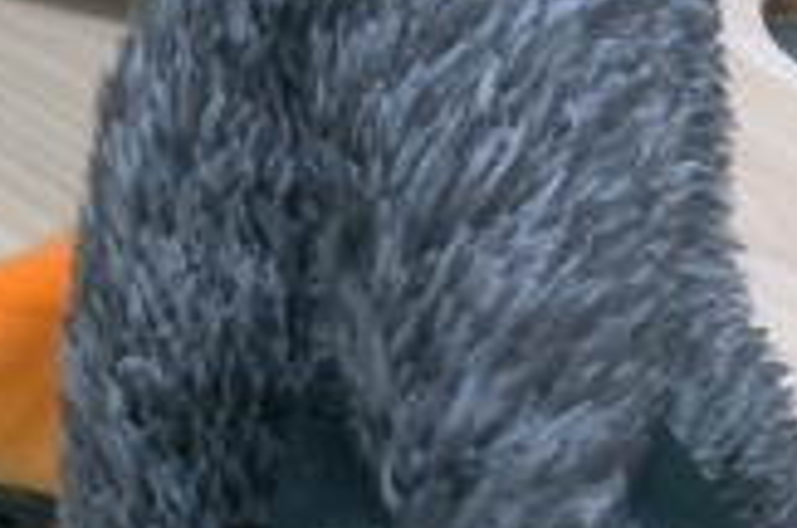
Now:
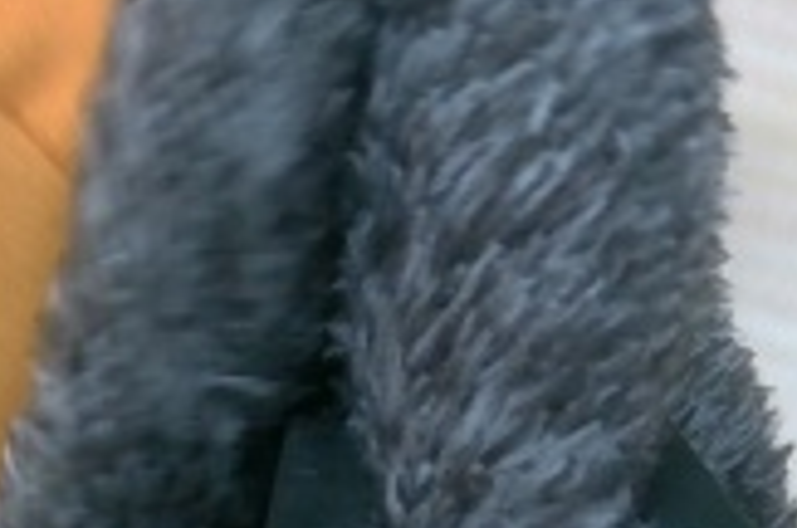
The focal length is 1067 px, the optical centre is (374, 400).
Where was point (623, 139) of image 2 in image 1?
moved
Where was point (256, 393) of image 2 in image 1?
moved
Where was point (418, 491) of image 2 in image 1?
moved
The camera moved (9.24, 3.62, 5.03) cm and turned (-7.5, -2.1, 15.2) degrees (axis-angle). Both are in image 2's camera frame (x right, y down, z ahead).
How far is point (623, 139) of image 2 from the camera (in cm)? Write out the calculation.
Match in image 1: it moved, so can't triangulate
Depth by eye ≈ 7.7 cm
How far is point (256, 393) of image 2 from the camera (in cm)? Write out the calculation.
Match in image 1: it moved, so can't triangulate
Depth by eye ≈ 8.8 cm
